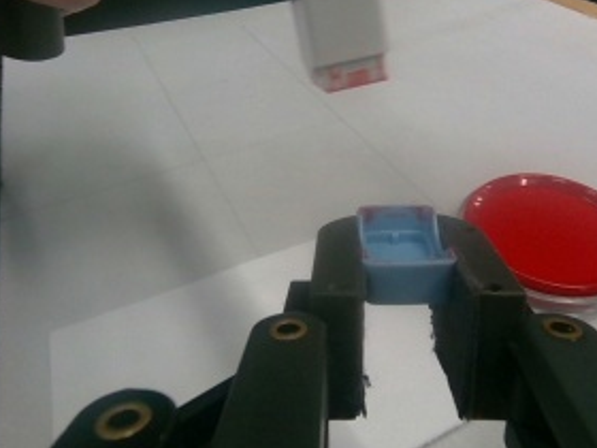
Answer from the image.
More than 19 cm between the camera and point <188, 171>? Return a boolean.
true

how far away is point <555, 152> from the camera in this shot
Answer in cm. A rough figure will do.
26 cm or so.

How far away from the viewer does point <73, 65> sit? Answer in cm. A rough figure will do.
Somewhere near 39 cm.

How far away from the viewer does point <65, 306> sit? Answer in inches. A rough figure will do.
Around 8 in.

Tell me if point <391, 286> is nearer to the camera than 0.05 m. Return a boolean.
false

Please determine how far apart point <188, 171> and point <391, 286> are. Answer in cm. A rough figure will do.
Close to 21 cm.

